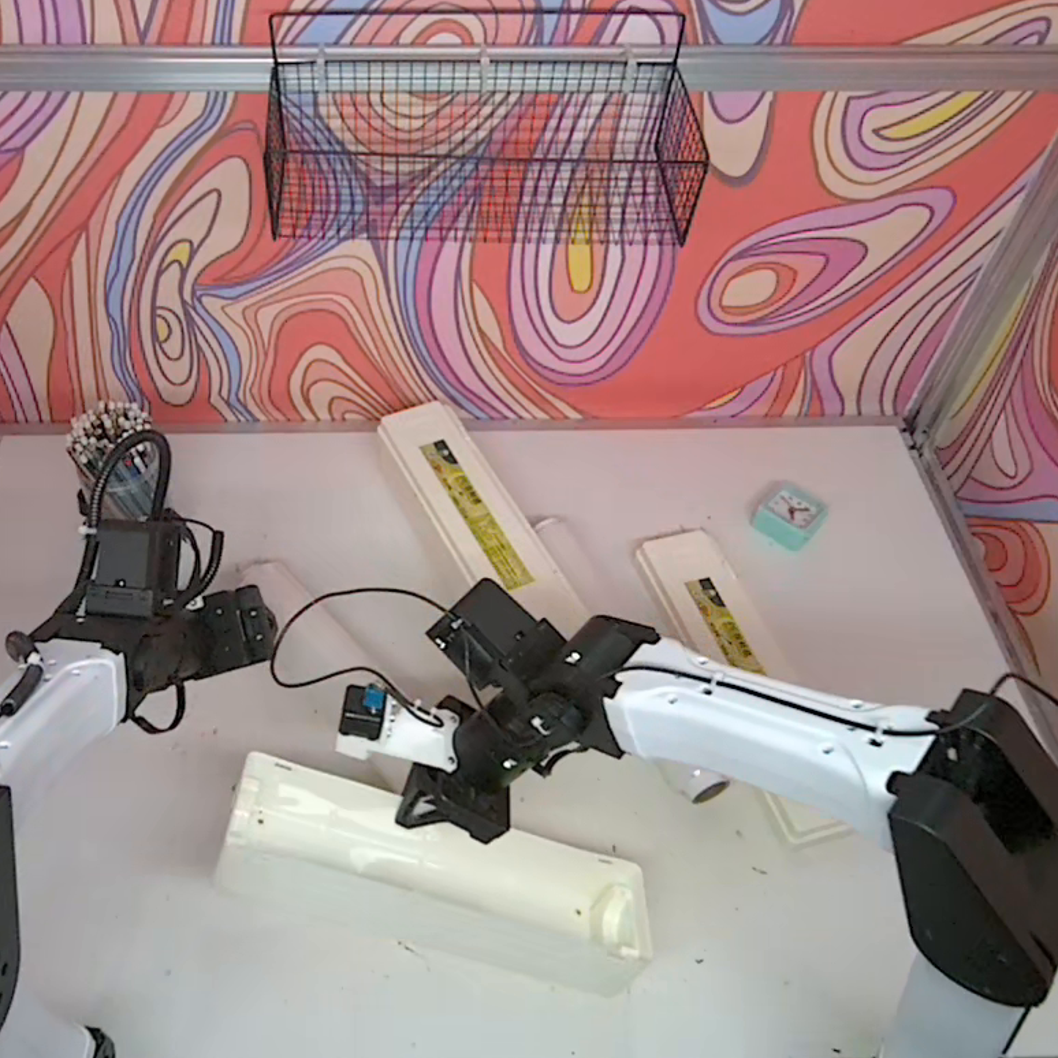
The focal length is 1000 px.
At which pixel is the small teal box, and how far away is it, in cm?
(788, 517), 111.2 cm
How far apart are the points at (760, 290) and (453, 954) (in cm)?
78.3
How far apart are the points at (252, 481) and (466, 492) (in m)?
0.29
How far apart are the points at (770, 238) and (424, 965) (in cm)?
81.5
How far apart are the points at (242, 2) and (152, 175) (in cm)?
19.9
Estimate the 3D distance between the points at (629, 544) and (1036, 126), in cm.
56.2
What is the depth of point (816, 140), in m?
0.99
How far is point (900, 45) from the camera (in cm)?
92.5
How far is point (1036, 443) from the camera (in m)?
1.06
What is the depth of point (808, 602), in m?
1.08
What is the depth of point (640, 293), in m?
1.14
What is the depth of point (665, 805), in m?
0.93
